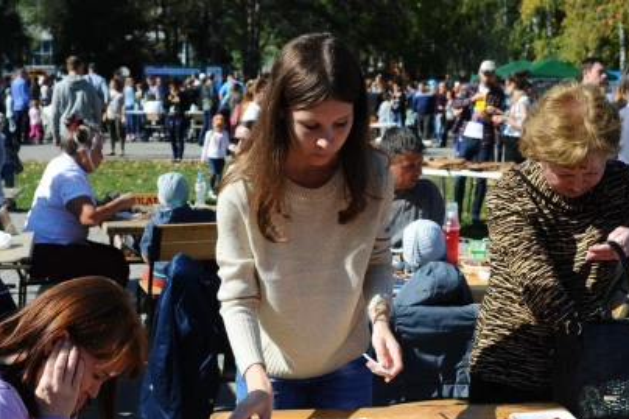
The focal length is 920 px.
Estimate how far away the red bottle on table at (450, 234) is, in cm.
545.7
